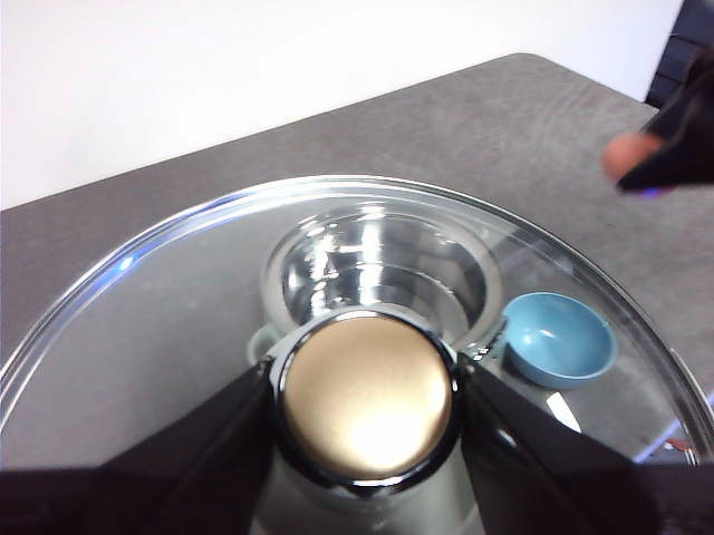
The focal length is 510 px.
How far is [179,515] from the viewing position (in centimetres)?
7.5

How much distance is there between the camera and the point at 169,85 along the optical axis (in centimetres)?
79.8

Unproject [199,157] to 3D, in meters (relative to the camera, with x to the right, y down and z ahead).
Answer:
(-0.288, -0.192, 0.879)

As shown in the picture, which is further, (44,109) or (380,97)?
(380,97)

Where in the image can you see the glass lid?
[169,302]

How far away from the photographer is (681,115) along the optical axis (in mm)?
268

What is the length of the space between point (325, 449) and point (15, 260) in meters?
0.761

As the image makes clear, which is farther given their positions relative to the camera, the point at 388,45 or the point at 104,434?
the point at 388,45

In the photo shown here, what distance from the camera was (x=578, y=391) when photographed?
0.547m

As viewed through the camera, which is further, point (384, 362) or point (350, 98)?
point (350, 98)

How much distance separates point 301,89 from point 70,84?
0.376 meters

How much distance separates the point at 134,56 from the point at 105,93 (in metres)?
0.070

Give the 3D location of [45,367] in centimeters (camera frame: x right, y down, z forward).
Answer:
(-11.3, 3.5, 18.0)

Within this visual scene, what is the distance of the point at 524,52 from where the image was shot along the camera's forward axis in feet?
3.891

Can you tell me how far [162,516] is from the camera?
0.229 feet

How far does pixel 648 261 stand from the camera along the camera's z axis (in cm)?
69.1

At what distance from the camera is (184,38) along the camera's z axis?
76.7 centimetres

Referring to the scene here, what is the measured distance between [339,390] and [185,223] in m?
0.132
